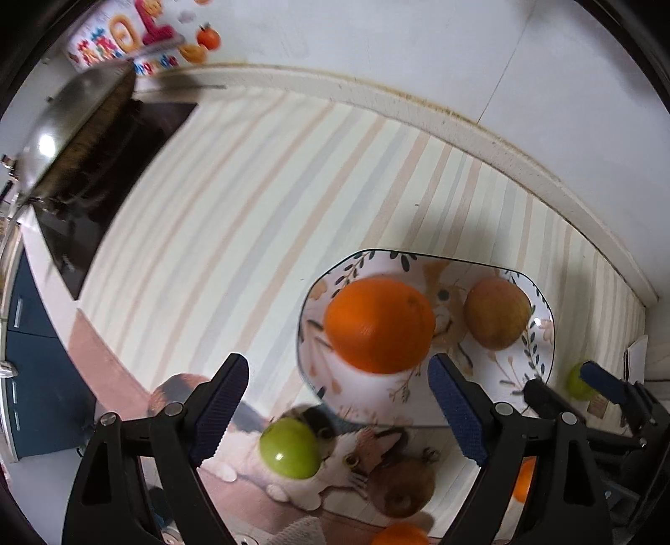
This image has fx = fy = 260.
What's nearer the camera in this picture, the spot at pixel (211,92) or the spot at pixel (295,447)?
The spot at pixel (295,447) sits closer.
Which object, the brown fruit at pixel (402,486) or the spot at pixel (209,323), has more distance to the camera?
The spot at pixel (209,323) is farther.
What is the distance between the camera and the spot at pixel (360,412)?
The camera is 20.4 cm from the spot at pixel (360,412).
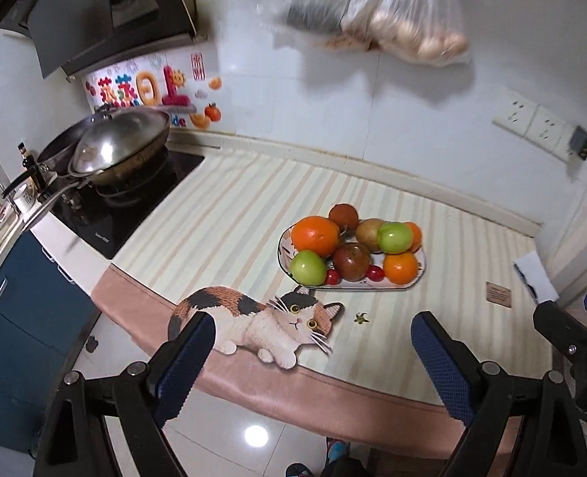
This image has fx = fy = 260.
What's nearer the camera in this picture, the spot at pixel (202,183) or the small leaf scrap at pixel (360,318)?
The small leaf scrap at pixel (360,318) sits closer.
What is the distance between the camera and the oval white plate at pixel (420,269)?
The camera is 43.7 cm from the oval white plate at pixel (420,269).
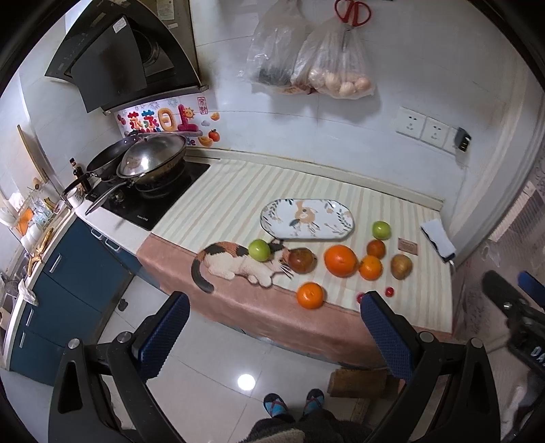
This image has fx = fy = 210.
What's nearer the camera in this picture, the spot at pixel (273,388) or the spot at pixel (425,170)?
The spot at pixel (425,170) sits closer.
What is the distance between the camera and the oval floral plate at pixel (306,219)?
The camera is 62.9 cm from the oval floral plate at pixel (306,219).
